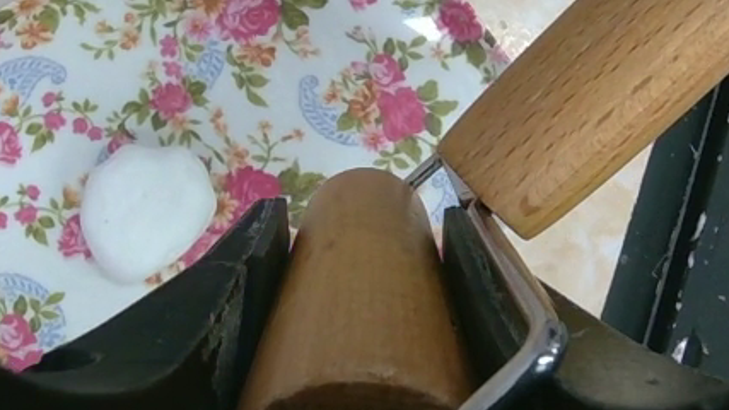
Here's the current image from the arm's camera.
true width of the dough - 6.0 centimeters
